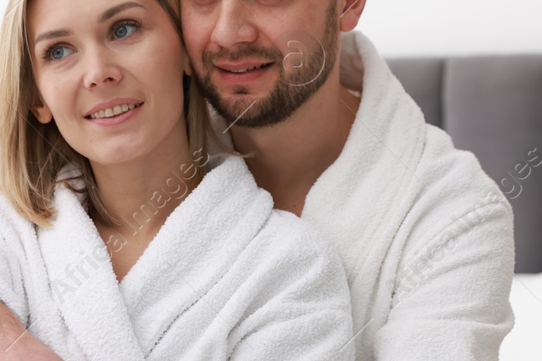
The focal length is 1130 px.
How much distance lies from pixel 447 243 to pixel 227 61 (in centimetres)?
36

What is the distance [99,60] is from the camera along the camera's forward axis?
1.34 metres

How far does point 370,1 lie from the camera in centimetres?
265

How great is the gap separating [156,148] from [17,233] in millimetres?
207

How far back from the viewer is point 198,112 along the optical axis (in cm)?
152

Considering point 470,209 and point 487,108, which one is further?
point 487,108

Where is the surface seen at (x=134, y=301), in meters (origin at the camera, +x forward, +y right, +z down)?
(1.31, -0.16, 0.14)

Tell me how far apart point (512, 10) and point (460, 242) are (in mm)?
1180

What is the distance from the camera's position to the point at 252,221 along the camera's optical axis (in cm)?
137

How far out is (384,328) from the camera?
1.36m

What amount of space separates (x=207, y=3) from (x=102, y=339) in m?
0.50

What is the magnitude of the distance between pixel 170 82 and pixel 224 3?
0.48 ft

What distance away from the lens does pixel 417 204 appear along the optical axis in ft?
4.75

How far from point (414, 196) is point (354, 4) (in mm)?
379

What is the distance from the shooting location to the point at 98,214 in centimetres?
144

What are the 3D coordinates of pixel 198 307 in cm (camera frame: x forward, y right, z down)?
(129, -8, 14)

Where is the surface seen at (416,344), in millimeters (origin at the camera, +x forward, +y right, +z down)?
(1309, 164, 187)

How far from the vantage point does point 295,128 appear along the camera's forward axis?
158cm

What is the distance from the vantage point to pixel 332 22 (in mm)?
1619

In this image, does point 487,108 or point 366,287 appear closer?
point 366,287
